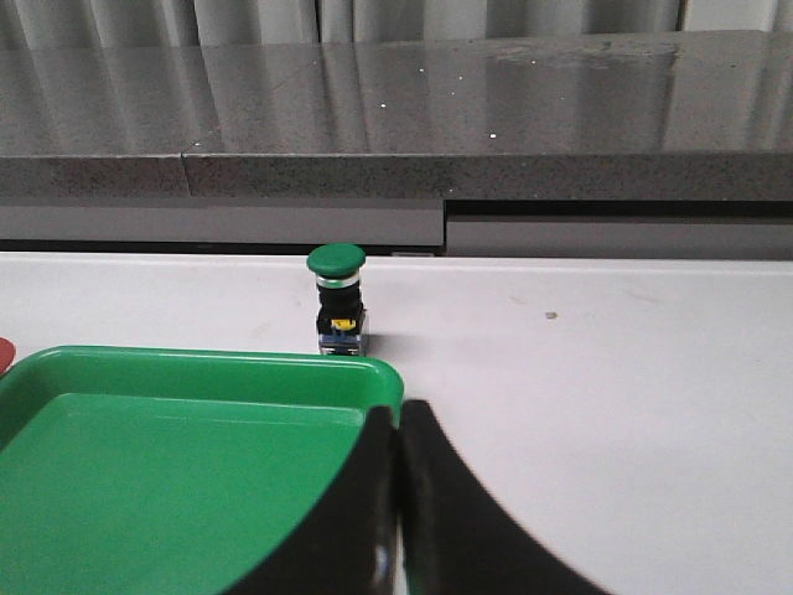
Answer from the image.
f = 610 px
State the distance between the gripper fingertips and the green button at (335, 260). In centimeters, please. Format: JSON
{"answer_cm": 28.1}
